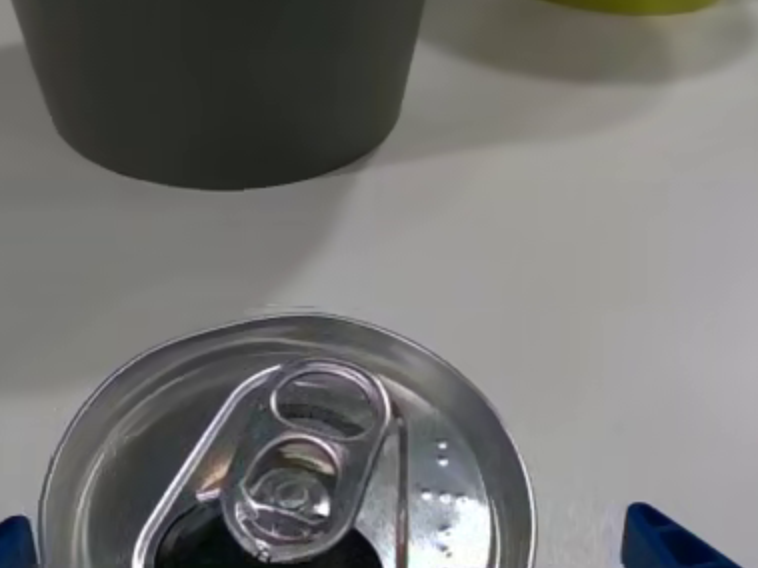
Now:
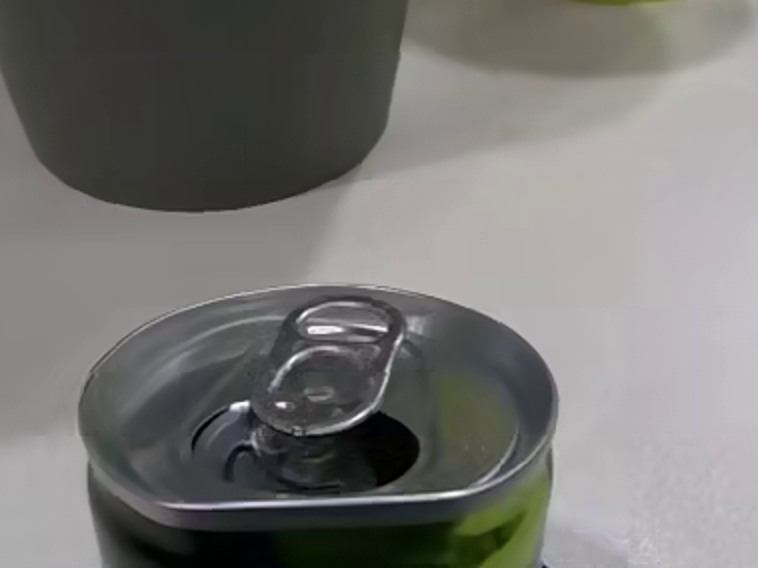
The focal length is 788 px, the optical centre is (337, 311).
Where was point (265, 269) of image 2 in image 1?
[275, 247]
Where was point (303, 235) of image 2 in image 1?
[313, 217]
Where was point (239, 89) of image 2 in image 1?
[258, 72]
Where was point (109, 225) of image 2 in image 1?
[125, 199]
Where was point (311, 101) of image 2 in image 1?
[327, 88]
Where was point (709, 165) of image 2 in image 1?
[708, 170]
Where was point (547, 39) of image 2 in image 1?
[556, 45]
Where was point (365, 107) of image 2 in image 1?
[378, 98]
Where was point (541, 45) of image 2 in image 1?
[550, 50]
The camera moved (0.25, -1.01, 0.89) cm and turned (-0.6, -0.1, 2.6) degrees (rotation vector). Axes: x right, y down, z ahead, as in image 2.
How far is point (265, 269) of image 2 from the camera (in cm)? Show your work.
In image 1: (275, 247)
Lens distortion: small
Without the rotation = (275, 247) rotated by (0.6, 0.1, -2.6) degrees = (273, 242)
Shift in y = 242 - 269 = -27 px
Pixels from centre = 242 - 311 = -69 px
Depth = (focal length * move down - pixels from centre * move ahead) / shift = (788 * (-1.01) - (-69) * 0.89) / (-27) = (-795.88 - (-61.41)) / (-27) = -734.47 / (-27) = 27.2 cm
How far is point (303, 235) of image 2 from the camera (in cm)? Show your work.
In image 1: (313, 217)
Lens distortion: small
Without the rotation = (313, 217) rotated by (0.6, 0.1, -2.6) degrees = (310, 210)
Shift in y = 210 - 235 = -25 px
Pixels from centre = 210 - 311 = -101 px
Depth = (focal length * move down - pixels from centre * move ahead) / shift = (788 * (-1.01) - (-101) * 0.89) / (-25) = (-795.88 - (-89.89)) / (-25) = -705.99 / (-25) = 28.2 cm
